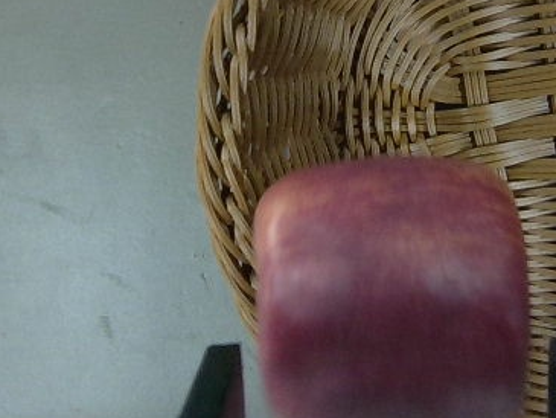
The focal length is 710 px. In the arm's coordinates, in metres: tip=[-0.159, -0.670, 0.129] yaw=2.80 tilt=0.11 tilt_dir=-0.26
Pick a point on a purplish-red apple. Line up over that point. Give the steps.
Purplish-red apple: pixel (392, 296)
Spot straight below the gripper: (396, 344)
Gap right in the image ≈ -0.001 m
Gap up in the image ≈ 0.012 m
Image right, in the arm's axes = (cos(yaw), sin(yaw)) = (cos(2.80), sin(2.80)) = (-0.942, 0.335)
Image up, in the arm's axes = (-sin(yaw), cos(yaw)) = (-0.335, -0.942)
Move = gap right × image right + gap up × image up = -0.001 × (-0.942, 0.335) + 0.012 × (-0.335, -0.942) = (-0.003, -0.012) m
New position = tip + move = (-0.159, -0.670) + (-0.003, -0.012) = (-0.162, -0.682) m
Length of the move = √((-0.003)² + (-0.012)²) = 0.012 m
Lined up before the move (within 0.02 m)? 0.012 < 0.02, so yes
